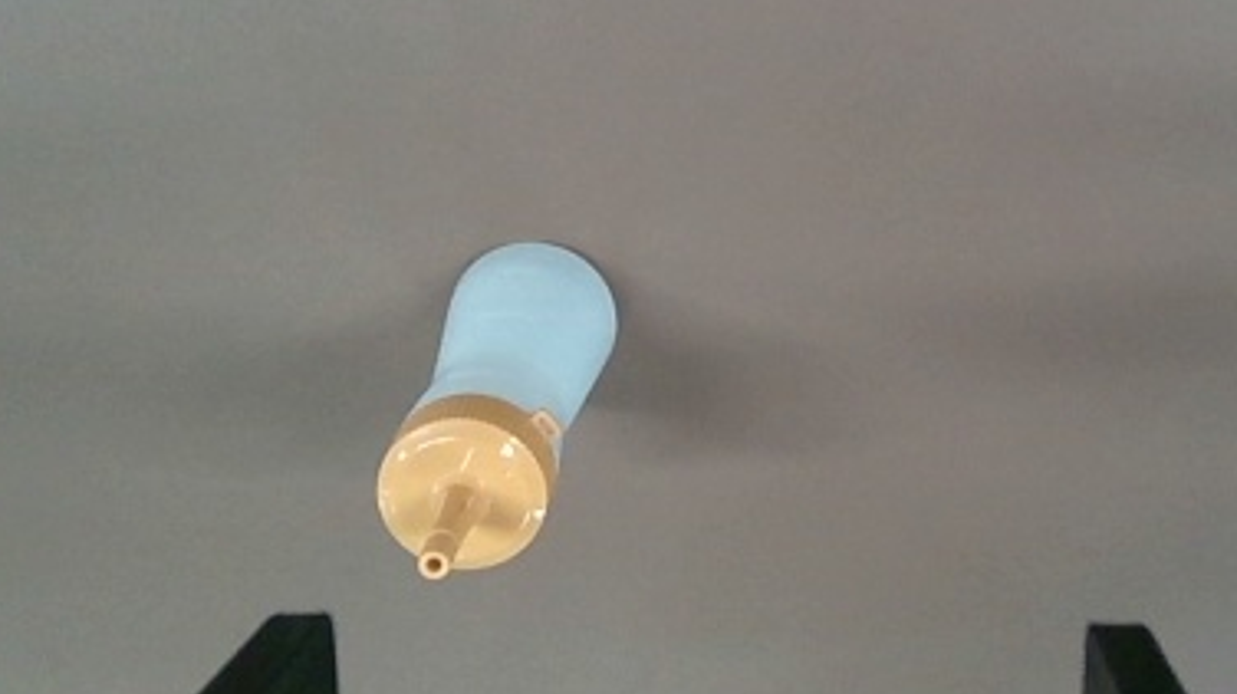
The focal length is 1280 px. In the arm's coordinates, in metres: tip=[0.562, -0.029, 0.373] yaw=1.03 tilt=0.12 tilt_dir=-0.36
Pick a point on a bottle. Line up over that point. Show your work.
Bottle: at (472, 462)
Where the gripper would land: (749, 122)
Offset right in the picture ≈ -0.085 m
Offset up in the picture ≈ -0.076 m
Picture right, in the arm's axes = (cos(yaw), sin(yaw)) = (cos(1.03), sin(1.03)) = (0.515, 0.857)
Picture up, in the arm's axes = (-sin(yaw), cos(yaw)) = (-0.857, 0.515)
Move = offset right × picture right + offset up × picture up = -0.085 × (0.515, 0.857) + (-0.076) × (-0.857, 0.515) = (0.021, -0.112) m
Target = tip + move = (0.562, -0.029) + (0.021, -0.112) = (0.583, -0.141) m
Length of the move = √(0.021² + (-0.112)²) = 0.114 m
Lined up already (within 0.02 m)? 0.114 ≥ 0.02, so no
